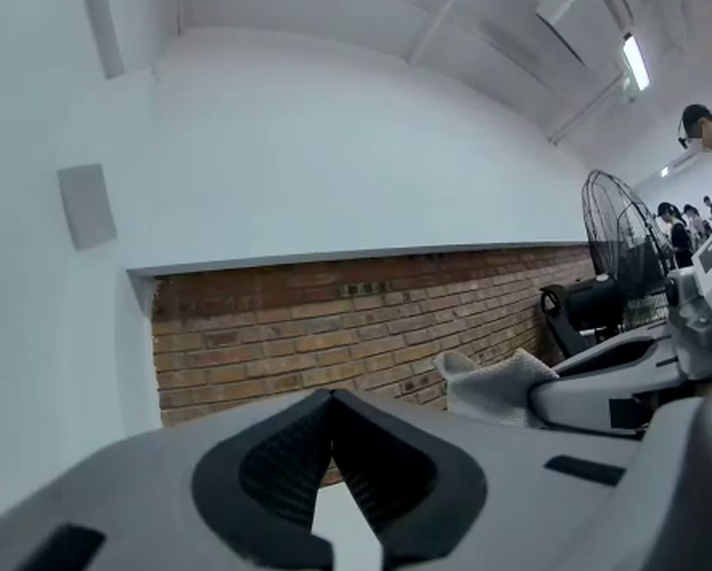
Q1. Please tell me the depth of the spot at [375, 258] as seen from the camera. Round it. Spell it out.
A1. One hundred one centimetres.

Q2. Give me the depth of the spot at [251, 224]. Round it. Spell it out.
A2. Sixty-nine centimetres.

Q3. the spot at [270, 134] vs the spot at [502, 121], which is further away
A3. The spot at [502, 121].

Q4. Measure the straight-line distance from the spot at [270, 134] to the spot at [465, 306]. Round it. Spell it out.
A4. One hundred fourteen centimetres.

